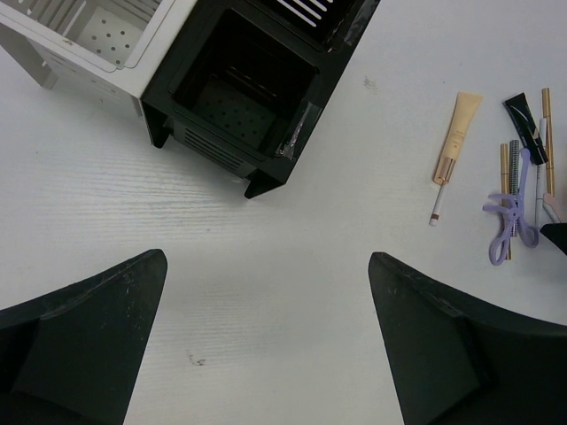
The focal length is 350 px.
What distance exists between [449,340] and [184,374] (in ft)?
1.025

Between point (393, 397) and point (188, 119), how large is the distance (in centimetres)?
37.3

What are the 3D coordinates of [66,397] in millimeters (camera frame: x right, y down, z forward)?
(-51, 42, 81)

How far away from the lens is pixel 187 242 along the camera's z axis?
340 millimetres

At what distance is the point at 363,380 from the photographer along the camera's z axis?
386 millimetres

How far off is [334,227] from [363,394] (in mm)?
190

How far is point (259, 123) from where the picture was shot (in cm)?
34.0

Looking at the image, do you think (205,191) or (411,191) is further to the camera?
(411,191)

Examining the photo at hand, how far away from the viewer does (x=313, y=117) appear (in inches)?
9.53

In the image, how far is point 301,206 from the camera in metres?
0.374

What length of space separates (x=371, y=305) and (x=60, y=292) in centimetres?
34.8

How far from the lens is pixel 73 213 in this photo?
0.314m

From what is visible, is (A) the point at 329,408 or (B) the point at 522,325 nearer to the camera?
(B) the point at 522,325

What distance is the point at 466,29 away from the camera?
0.446 meters

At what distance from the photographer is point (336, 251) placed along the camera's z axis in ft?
1.256

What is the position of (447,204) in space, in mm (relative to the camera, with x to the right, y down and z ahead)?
(208, -17, 426)

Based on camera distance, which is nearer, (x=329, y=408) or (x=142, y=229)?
(x=142, y=229)
